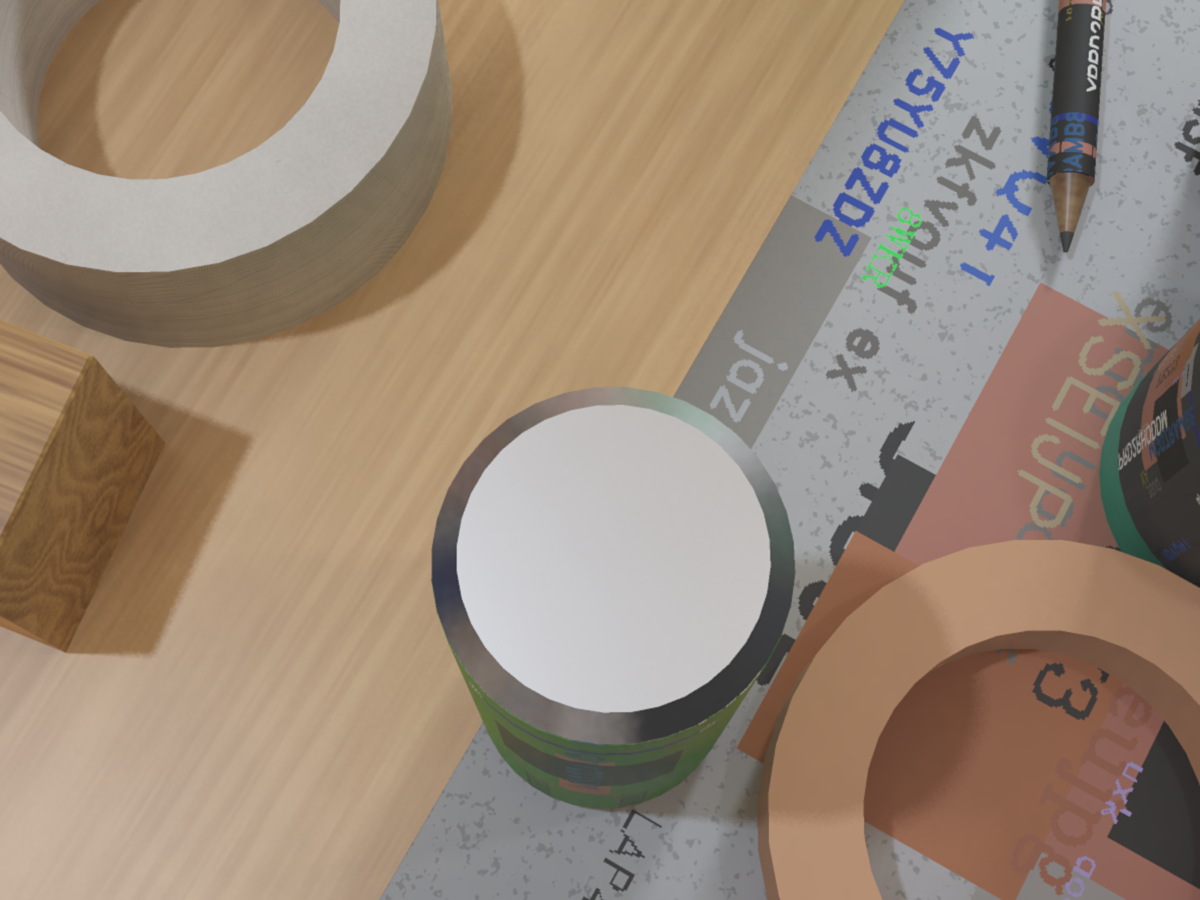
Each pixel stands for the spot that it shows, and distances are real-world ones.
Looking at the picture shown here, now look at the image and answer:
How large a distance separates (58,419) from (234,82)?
119 mm

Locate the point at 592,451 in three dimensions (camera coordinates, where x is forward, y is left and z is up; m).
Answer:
(0.269, 0.001, 0.000)

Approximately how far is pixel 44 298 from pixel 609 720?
0.672ft

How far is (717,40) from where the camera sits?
434 millimetres

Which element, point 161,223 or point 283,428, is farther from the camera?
point 283,428

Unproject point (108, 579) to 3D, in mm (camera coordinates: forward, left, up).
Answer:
(400, 106, -28)

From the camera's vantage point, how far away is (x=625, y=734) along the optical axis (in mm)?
262

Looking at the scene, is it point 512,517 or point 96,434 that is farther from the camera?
point 96,434

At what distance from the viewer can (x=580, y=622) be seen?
26.3cm

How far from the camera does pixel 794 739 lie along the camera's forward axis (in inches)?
14.51

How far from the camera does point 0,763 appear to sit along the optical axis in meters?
0.390

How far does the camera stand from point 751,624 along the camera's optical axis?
0.263 m

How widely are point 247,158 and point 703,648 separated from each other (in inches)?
6.51

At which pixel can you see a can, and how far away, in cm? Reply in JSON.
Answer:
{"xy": [611, 588], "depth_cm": 26.4}

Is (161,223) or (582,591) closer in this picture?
(582,591)

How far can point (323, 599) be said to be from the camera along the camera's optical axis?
0.399 metres

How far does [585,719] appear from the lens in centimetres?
26.1

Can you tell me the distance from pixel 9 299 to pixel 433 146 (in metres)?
0.102
